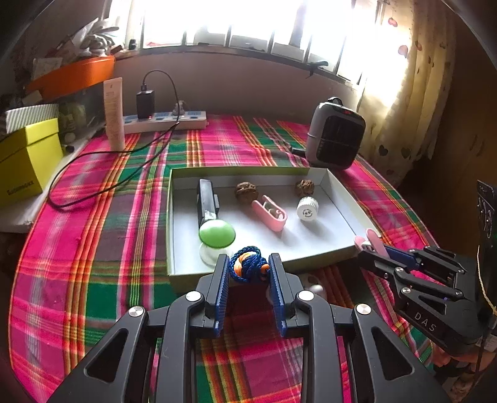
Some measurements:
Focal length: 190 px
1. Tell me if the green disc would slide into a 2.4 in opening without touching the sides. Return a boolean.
True
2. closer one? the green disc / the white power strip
The nearer to the camera, of the green disc and the white power strip, is the green disc.
